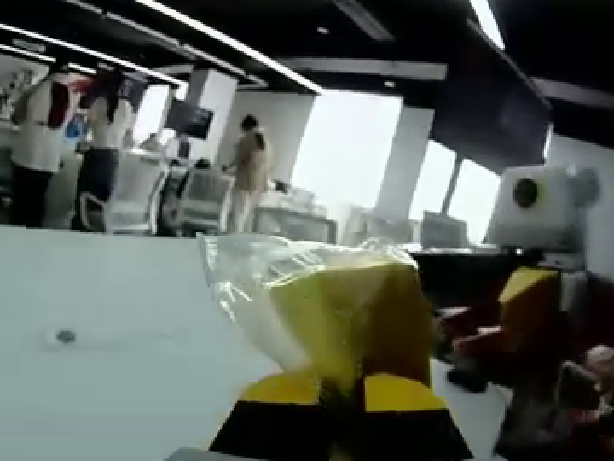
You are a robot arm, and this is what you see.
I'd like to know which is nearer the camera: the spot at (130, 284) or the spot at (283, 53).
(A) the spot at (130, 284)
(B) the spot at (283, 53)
(A) the spot at (130, 284)
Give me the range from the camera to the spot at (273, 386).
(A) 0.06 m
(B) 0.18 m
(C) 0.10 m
(C) 0.10 m
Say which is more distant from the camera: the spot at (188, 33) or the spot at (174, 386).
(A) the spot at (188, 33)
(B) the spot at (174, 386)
(A) the spot at (188, 33)
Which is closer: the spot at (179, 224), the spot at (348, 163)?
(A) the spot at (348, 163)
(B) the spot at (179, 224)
(B) the spot at (179, 224)
